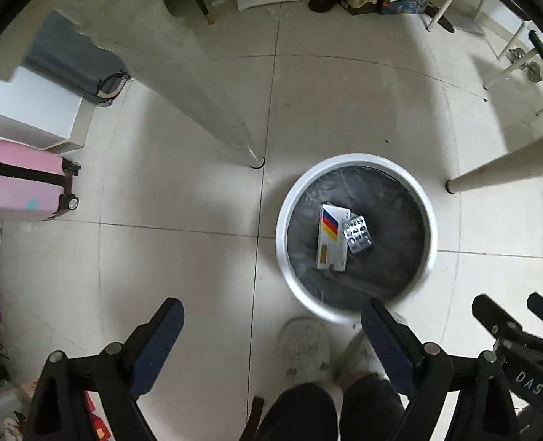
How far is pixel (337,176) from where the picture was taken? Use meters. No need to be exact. 0.38 m
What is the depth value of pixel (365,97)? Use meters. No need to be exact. 0.59 m
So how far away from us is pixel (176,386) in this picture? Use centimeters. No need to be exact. 62 cm
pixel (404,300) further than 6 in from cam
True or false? true
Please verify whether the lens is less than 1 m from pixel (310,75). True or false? true
